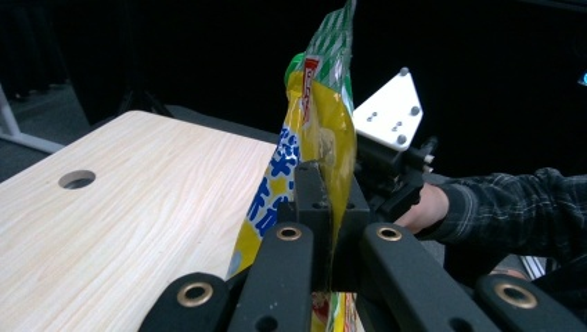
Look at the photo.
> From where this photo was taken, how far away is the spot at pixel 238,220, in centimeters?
Maybe 45.9 centimeters.
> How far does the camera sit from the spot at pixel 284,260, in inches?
About 2.5 inches from the camera.
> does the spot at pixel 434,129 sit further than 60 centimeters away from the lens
yes
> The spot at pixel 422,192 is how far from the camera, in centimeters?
Maybe 28.8 centimeters.
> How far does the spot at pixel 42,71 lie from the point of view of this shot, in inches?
The camera is 77.7 inches from the spot at pixel 42,71.
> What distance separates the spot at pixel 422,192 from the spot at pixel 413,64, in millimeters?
It comes to 1239 millimeters.
